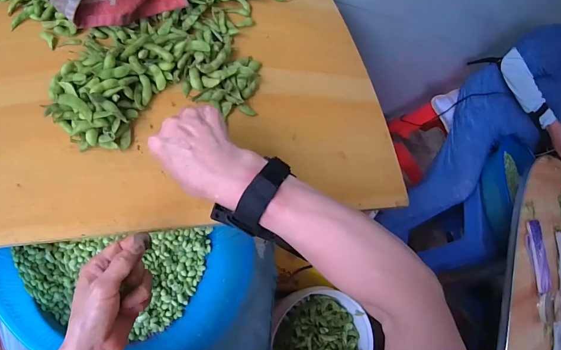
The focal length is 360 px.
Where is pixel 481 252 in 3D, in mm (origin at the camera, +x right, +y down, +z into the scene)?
(673, 211, 1043)

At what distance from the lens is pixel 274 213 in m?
0.30

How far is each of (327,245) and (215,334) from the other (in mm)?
300

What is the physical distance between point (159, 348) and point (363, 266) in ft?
1.19

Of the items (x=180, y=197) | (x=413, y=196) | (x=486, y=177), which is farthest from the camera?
(x=413, y=196)

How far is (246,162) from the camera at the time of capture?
0.31 metres

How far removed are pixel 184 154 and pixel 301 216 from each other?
11.6 centimetres

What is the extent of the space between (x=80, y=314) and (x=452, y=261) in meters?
1.18

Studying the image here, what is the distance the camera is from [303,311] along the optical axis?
2.917ft

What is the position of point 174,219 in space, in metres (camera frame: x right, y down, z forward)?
(-0.116, 0.049, 0.382)

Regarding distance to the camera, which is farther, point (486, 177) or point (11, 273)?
point (486, 177)

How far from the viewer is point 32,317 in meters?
0.42

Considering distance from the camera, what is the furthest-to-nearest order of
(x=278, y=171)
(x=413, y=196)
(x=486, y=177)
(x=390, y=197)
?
(x=413, y=196) → (x=486, y=177) → (x=390, y=197) → (x=278, y=171)

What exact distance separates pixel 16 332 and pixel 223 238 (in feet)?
1.22

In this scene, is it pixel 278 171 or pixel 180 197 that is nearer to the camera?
pixel 278 171

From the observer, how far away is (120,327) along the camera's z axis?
28.4 cm

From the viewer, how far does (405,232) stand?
1330 millimetres

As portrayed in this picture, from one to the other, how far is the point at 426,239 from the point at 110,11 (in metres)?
1.62

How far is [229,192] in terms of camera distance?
304 millimetres

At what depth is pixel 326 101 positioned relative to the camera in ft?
1.75

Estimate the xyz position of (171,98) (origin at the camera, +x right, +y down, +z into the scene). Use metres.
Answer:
(-0.130, -0.098, 0.429)

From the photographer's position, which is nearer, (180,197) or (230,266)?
(180,197)

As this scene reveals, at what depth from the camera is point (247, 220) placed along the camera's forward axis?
0.30 meters
